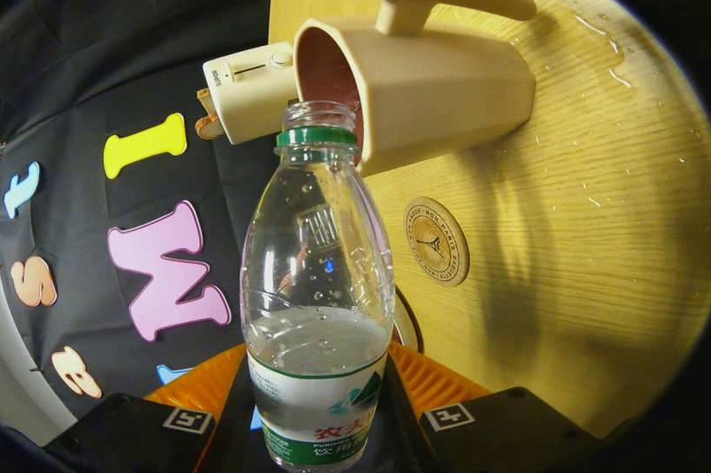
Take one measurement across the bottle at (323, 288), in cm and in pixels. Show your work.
Actual size ≈ 5.7 cm
Endpoints: (240, 288), (393, 288)
Size in pixels = 393 - 240 = 153 px
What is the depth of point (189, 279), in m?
0.62
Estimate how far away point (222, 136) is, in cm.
66.1
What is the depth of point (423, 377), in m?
0.10
